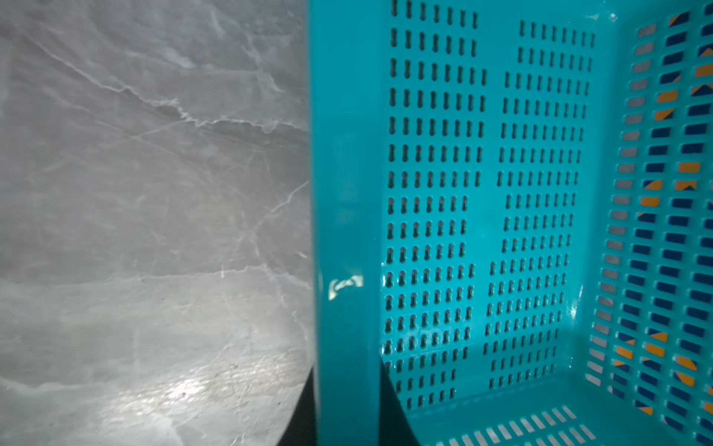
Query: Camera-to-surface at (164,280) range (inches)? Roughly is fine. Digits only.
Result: 5
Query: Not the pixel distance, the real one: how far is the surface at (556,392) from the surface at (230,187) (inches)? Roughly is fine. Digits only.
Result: 11
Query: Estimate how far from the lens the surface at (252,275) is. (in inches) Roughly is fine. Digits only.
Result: 6
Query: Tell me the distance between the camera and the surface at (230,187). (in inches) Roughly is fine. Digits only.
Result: 5
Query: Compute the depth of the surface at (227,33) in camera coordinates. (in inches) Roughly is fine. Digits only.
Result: 5
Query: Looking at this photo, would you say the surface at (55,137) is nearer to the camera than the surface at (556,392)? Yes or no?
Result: Yes
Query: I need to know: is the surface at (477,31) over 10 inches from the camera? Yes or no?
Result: No
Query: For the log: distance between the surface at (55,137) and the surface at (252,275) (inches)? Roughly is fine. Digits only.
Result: 4
